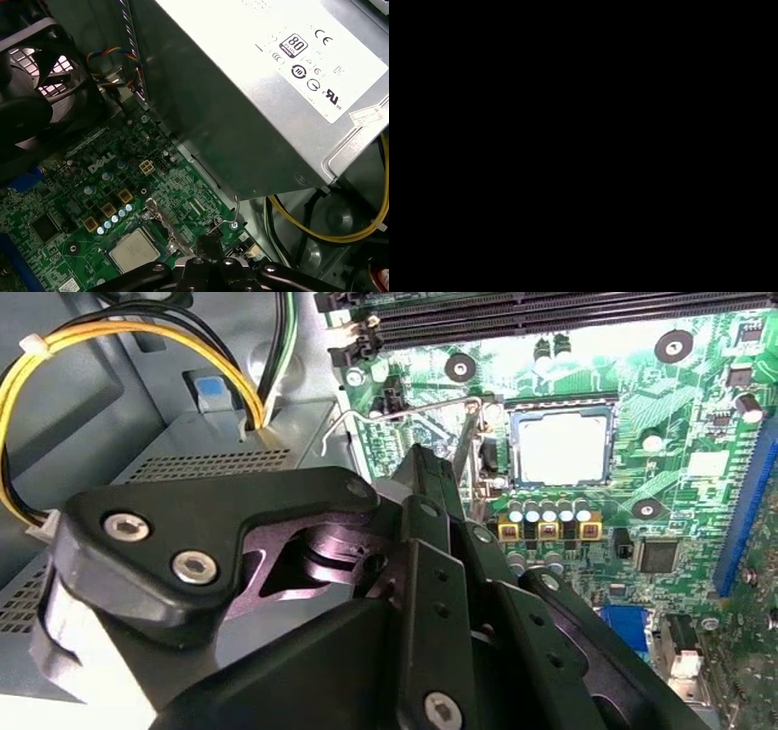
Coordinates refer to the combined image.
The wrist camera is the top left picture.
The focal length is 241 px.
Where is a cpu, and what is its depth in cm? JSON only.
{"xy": [134, 249], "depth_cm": 20.2}
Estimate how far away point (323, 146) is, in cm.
9.4
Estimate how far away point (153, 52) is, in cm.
14.7
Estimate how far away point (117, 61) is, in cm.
19.8
